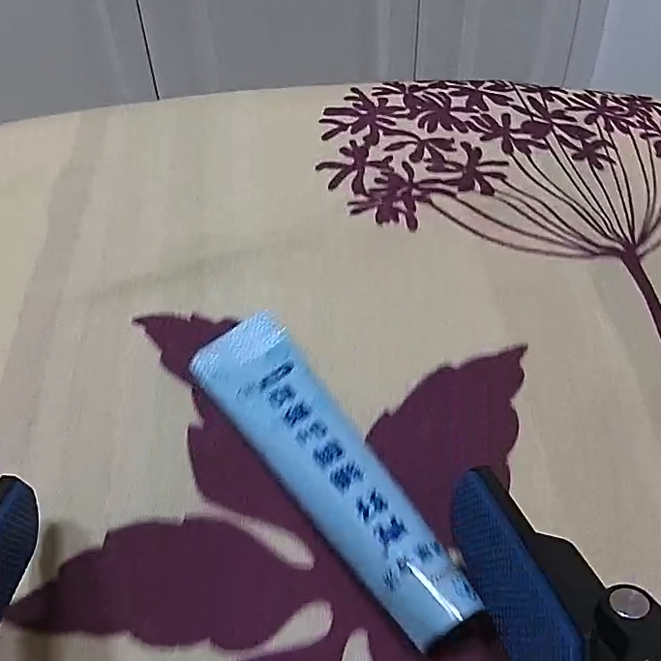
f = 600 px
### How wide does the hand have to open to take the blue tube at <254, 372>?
18 millimeters

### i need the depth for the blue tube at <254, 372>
133 millimeters

